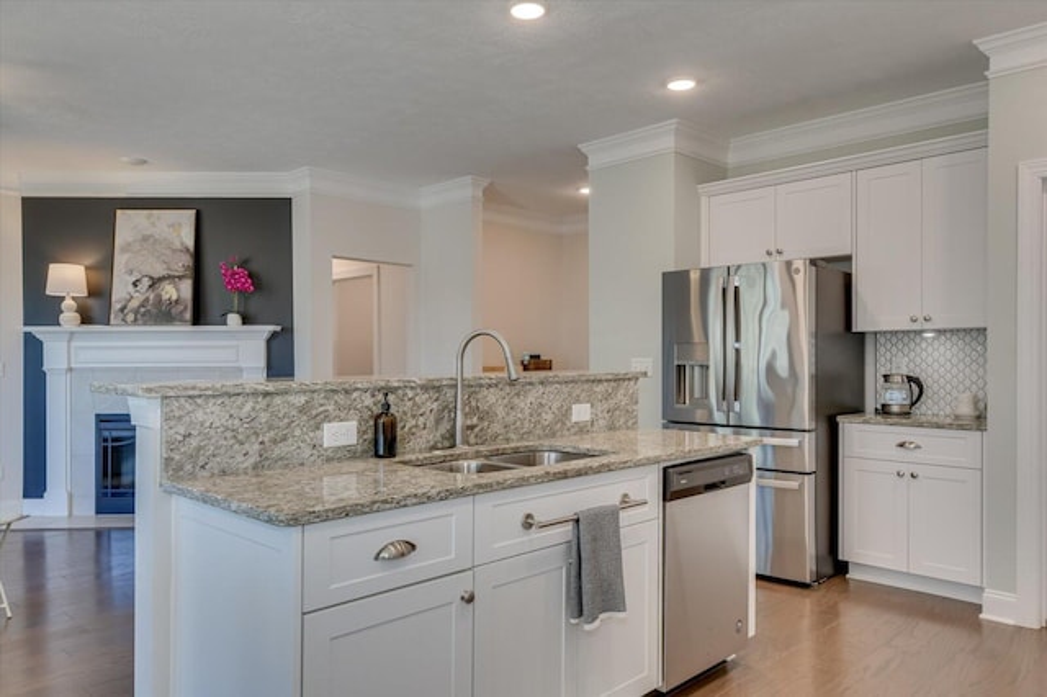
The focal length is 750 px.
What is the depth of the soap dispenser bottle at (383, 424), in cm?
249.8
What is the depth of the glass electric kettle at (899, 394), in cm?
419.5
